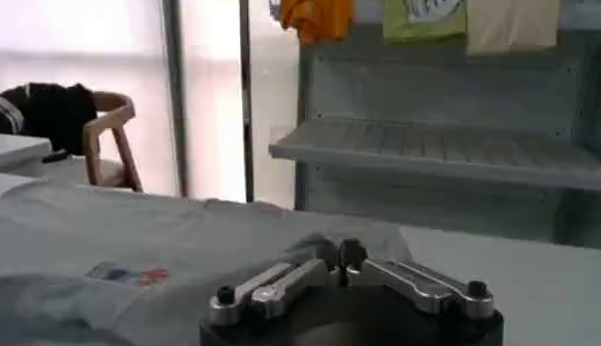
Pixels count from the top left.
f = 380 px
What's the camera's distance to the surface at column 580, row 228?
The camera is separated from the surface at column 580, row 228 by 1108 millimeters.

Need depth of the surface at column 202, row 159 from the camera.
The scene depth at the surface at column 202, row 159 is 1897 millimeters.

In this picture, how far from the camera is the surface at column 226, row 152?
In this image, the depth of the surface at column 226, row 152 is roughly 1839 millimeters.

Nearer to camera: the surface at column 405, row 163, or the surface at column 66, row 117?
In the comparison between the surface at column 405, row 163 and the surface at column 66, row 117, the closer to the camera is the surface at column 405, row 163.

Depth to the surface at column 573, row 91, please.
Along the camera's viewing axis, the surface at column 573, row 91 is 1120 millimeters out.

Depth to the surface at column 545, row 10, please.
The photo places the surface at column 545, row 10 at a depth of 789 millimeters.

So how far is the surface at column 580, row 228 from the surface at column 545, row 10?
From the surface at column 580, row 228 to the surface at column 545, row 10 it is 700 millimeters.

